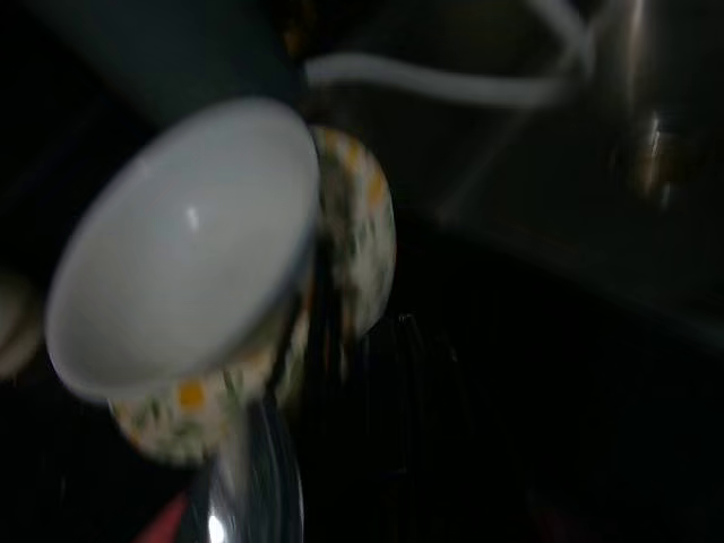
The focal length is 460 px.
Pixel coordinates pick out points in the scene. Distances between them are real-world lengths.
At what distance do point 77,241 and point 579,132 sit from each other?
1.605ft

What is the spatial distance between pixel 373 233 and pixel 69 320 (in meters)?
0.156

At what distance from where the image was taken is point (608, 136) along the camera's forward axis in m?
0.491

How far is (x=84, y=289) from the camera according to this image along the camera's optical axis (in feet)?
0.786

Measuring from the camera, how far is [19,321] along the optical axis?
0.314 meters

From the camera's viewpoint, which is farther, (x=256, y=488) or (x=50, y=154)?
(x=50, y=154)

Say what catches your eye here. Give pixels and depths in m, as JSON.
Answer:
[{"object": "patterned plate", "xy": [362, 243], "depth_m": 0.230}, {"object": "spoon", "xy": [255, 485], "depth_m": 0.135}, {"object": "bowl", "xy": [187, 243], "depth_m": 0.263}]

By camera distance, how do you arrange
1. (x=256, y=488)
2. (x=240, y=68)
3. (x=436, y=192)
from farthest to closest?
(x=436, y=192) → (x=240, y=68) → (x=256, y=488)

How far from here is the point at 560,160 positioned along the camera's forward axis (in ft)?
1.632

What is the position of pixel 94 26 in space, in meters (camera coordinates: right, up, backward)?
(-0.147, 0.131, -0.250)

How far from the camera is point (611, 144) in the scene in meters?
0.485

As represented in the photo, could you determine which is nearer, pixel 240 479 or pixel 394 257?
pixel 240 479

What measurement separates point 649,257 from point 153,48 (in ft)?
1.395

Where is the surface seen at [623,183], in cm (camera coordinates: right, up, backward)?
(25.9, 8.4, -45.8)

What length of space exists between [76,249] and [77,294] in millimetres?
27

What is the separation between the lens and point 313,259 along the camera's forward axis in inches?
7.76

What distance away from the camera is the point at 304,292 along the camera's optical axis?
0.168m

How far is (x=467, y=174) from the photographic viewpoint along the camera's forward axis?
0.505 m
